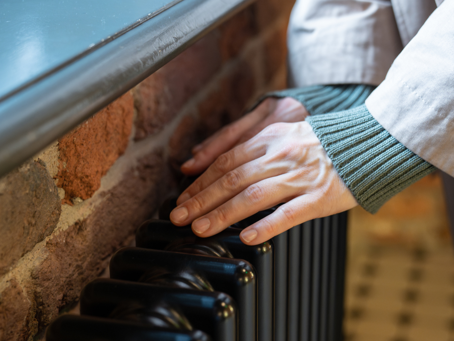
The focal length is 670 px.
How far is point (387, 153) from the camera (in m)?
0.665
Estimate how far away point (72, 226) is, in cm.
61.0
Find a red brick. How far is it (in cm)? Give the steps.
Pixel: (94, 148)
Endpoints: (64, 201), (131, 94)
Span in pixels = √((131 - 64)² + (201 - 94)²) = 126 px
Real span ≈ 11.8 cm
Depth = focal length × real span / span in pixels = 670 × 11.8 / 126 = 62.7 cm
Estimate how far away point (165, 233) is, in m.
0.608
